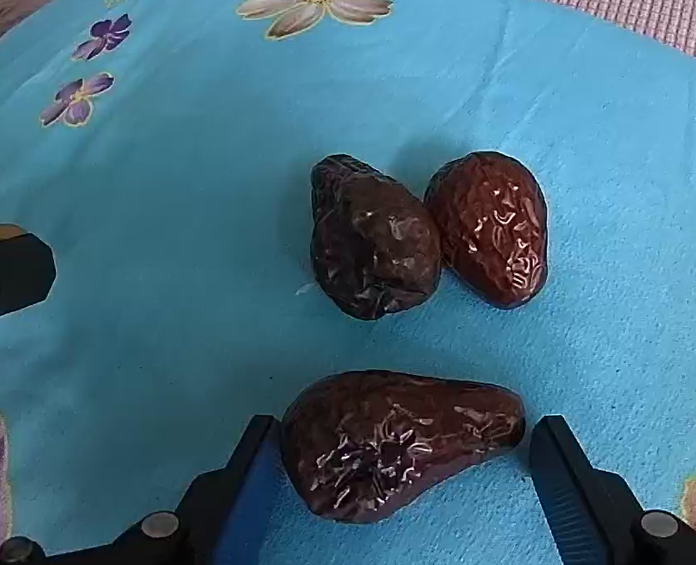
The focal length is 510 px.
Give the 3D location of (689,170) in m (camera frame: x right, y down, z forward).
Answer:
(0.124, -0.042, 0.154)

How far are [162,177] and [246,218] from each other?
0.150ft

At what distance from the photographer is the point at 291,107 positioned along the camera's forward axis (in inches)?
7.70

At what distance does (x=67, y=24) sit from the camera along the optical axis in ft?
0.952

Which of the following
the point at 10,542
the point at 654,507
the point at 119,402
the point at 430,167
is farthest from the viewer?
the point at 430,167

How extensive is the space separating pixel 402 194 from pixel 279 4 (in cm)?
18.5

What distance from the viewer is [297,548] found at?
109 mm

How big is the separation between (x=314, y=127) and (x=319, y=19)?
0.086 metres

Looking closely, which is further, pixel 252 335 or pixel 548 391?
pixel 252 335

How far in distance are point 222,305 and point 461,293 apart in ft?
0.230

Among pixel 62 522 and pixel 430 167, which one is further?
pixel 430 167

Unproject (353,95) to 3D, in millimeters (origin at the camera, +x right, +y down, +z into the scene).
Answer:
(1, -74, 194)

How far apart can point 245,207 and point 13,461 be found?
11.5 centimetres

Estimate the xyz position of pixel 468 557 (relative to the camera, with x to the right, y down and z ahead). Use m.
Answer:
(0.026, 0.063, 0.102)

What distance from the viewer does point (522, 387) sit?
12.4cm

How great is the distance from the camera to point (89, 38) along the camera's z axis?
0.268 m

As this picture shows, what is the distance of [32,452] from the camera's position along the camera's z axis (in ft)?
0.425

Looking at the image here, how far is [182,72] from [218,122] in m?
0.053

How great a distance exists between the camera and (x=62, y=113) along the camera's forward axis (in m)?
0.226

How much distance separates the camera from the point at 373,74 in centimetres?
20.0

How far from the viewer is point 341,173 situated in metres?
0.138

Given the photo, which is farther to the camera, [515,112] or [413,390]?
[515,112]

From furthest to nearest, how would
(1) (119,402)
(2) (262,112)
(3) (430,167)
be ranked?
(2) (262,112) → (3) (430,167) → (1) (119,402)
